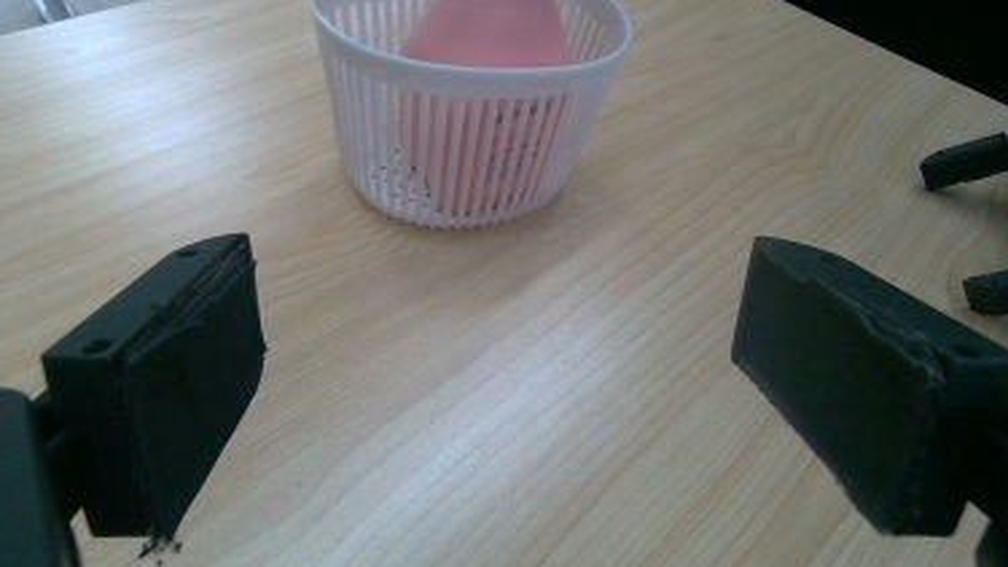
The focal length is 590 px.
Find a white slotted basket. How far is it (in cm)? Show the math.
Position in the image: (460, 138)
Endpoints: (329, 85), (599, 103)
Apparent size = √((599 − 329)² + (103 − 85)²) = 271 px
True size ≈ 12.0 cm
Distance from the camera = focal length × true size ÷ apparent size = 590 × 12.0 ÷ 271 = 26.1 cm
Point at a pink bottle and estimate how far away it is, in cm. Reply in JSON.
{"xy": [487, 25], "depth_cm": 23.4}
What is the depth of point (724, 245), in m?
0.31
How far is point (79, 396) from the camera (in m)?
0.07
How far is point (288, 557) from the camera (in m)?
0.20
